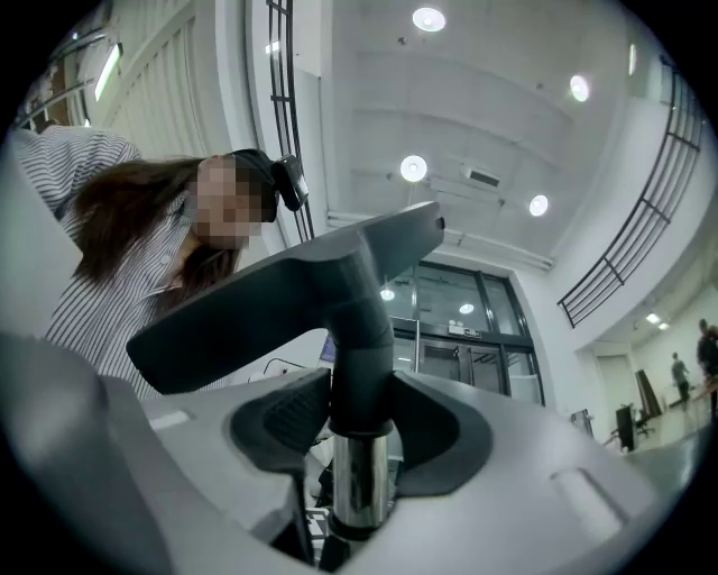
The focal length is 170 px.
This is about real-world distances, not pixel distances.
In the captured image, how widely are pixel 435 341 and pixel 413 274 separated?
1.701 meters

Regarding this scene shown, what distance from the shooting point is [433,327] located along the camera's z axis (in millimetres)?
2760

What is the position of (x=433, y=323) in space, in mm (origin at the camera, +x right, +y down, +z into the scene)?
(1276, 657, 2804)

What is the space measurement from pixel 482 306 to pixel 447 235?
1818 millimetres

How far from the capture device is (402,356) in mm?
2577

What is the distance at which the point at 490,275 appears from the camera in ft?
12.584

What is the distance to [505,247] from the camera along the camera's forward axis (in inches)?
134.94

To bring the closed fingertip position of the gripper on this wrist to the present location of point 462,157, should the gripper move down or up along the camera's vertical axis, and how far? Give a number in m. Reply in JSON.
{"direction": "up", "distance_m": 2.735}

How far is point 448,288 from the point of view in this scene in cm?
360.9

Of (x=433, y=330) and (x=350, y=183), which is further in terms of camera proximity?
(x=350, y=183)

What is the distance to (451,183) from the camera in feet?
10.312

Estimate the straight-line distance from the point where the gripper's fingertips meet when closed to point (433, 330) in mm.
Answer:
2981

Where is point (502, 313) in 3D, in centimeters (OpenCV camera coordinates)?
(319.5, 61.8, 316.1)

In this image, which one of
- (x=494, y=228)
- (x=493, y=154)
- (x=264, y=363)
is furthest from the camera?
(x=494, y=228)

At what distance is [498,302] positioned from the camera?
11.032 feet

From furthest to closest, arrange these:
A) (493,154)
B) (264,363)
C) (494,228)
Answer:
(494,228) > (493,154) > (264,363)

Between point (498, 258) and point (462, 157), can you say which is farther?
point (498, 258)

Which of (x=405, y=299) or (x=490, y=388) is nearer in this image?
(x=490, y=388)

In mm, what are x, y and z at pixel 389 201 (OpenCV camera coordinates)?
(710, -2087, 3869)

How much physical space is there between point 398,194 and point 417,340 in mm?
3253

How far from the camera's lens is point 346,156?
3223mm

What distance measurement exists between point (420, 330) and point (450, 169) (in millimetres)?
3400

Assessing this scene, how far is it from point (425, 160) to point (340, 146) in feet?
6.068

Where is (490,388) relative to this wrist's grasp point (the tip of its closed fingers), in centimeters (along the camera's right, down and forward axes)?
(211.2, 159.2, 199.3)

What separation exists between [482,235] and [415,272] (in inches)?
85.06

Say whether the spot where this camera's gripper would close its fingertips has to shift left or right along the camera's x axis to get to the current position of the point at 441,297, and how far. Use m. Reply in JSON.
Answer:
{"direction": "right", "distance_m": 1.743}

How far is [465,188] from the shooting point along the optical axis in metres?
3.122
